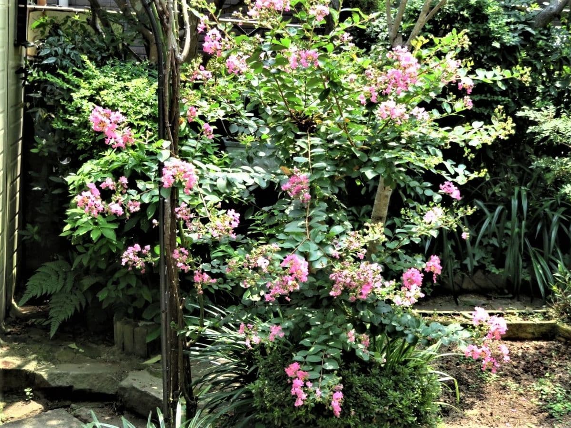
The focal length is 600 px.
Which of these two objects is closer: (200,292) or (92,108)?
(200,292)

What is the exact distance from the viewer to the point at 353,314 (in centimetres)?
267

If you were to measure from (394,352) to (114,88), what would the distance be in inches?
92.5

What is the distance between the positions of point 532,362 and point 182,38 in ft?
11.4

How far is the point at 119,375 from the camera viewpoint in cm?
359

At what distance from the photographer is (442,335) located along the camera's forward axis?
8.49 ft

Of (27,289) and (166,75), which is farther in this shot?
(27,289)

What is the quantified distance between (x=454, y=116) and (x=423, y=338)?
2721 millimetres

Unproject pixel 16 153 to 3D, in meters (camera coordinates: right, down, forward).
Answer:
(-1.91, -0.43, 4.24)

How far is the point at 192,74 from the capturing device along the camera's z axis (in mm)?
2951

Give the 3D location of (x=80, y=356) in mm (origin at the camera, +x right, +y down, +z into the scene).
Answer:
(-1308, 908, 3790)

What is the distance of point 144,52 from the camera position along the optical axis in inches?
223

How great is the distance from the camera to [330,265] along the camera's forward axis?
8.64ft

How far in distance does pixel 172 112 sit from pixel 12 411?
2141 mm

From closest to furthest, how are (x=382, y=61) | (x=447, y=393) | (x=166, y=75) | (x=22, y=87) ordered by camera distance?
1. (x=166, y=75)
2. (x=382, y=61)
3. (x=447, y=393)
4. (x=22, y=87)

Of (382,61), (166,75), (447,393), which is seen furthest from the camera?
(447,393)

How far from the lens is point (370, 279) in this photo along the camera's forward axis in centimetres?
244

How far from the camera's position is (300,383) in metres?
2.32

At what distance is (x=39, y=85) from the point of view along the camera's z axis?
4.22m

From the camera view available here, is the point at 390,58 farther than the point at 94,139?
No

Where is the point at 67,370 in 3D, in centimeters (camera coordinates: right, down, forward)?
(-131, 95, 359)

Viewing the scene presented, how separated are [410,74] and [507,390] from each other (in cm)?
204

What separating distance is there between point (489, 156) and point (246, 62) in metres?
2.89
